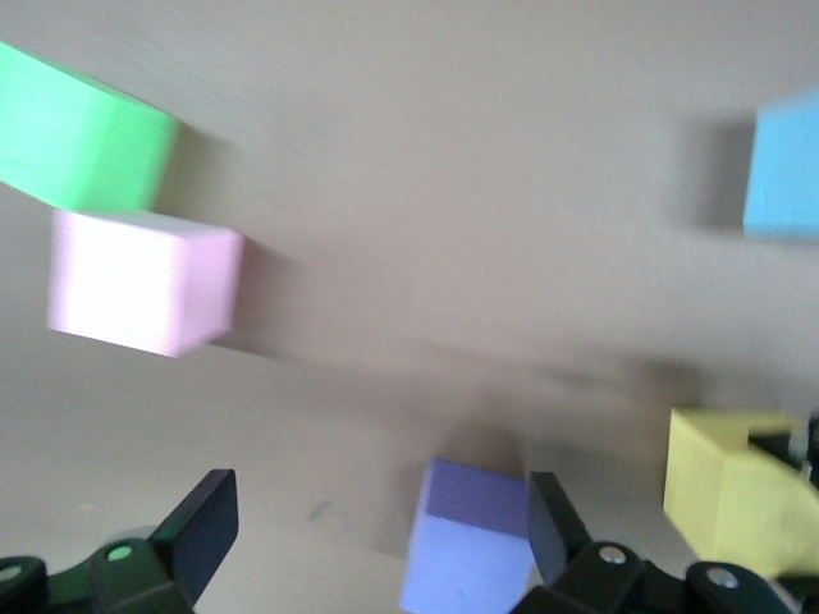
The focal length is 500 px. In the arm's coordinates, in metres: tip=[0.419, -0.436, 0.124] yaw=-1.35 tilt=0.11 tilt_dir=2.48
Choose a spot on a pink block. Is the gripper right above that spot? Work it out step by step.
Pink block: pixel (146, 280)
Where the gripper would land: (415, 382)
Offset right in the picture ≈ -0.120 m
Offset up in the picture ≈ 0.068 m
Picture right, in the arm's axes = (cos(yaw), sin(yaw)) = (cos(-1.35), sin(-1.35)) = (0.219, -0.976)
Picture up, in the arm's axes = (-sin(yaw), cos(yaw)) = (0.976, 0.219)
Move = offset right × picture right + offset up × picture up = -0.120 × (0.219, -0.976) + 0.068 × (0.976, 0.219) = (0.040, 0.132) m
Goal = tip + move = (0.419, -0.436) + (0.040, 0.132) = (0.459, -0.304) m
Distance to move = √(0.040² + 0.132²) = 0.138 m
Lined up (within 0.02 m)? 0.138 ≥ 0.02, so no
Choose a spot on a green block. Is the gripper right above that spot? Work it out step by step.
Green block: pixel (83, 147)
Where the gripper would land: (415, 382)
Offset right in the picture ≈ -0.148 m
Offset up in the picture ≈ 0.131 m
Picture right, in the arm's axes = (cos(yaw), sin(yaw)) = (cos(-1.35), sin(-1.35)) = (0.219, -0.976)
Picture up, in the arm's axes = (-sin(yaw), cos(yaw)) = (0.976, 0.219)
Move = offset right × picture right + offset up × picture up = -0.148 × (0.219, -0.976) + 0.131 × (0.976, 0.219) = (0.095, 0.173) m
Goal = tip + move = (0.419, -0.436) + (0.095, 0.173) = (0.514, -0.263) m
Distance to move = √(0.095² + 0.173²) = 0.197 m
Lined up (within 0.02 m)? 0.197 ≥ 0.02, so no
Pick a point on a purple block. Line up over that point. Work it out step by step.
Purple block: pixel (470, 562)
Where the gripper would land: (415, 382)
Offset right in the picture ≈ 0.031 m
Offset up in the picture ≈ -0.077 m
Picture right, in the arm's axes = (cos(yaw), sin(yaw)) = (cos(-1.35), sin(-1.35)) = (0.219, -0.976)
Picture up, in the arm's axes = (-sin(yaw), cos(yaw)) = (0.976, 0.219)
Move = offset right × picture right + offset up × picture up = 0.031 × (0.219, -0.976) + (-0.077) × (0.976, 0.219) = (-0.068, -0.047) m
Goal = tip + move = (0.419, -0.436) + (-0.068, -0.047) = (0.351, -0.483) m
Distance to move = √((-0.068)² + (-0.047)²) = 0.083 m
Lined up to begin with (within 0.02 m)? 0.083 ≥ 0.02, so no
